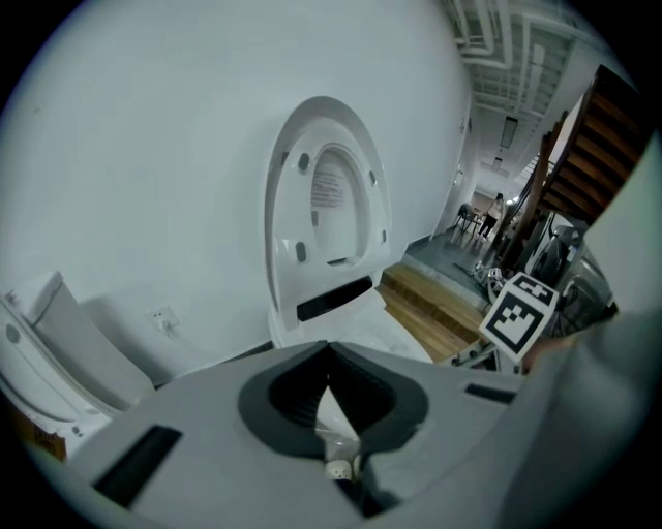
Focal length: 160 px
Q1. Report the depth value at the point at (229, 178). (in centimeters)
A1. About 29.4 cm

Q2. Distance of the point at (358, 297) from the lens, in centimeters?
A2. About 47.9 cm

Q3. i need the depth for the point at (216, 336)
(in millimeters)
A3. About 476 mm

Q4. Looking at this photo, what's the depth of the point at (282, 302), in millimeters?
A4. About 301 mm

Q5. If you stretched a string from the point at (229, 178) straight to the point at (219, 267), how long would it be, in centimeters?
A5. About 23.6 cm

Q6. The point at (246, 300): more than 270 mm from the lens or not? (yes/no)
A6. Yes

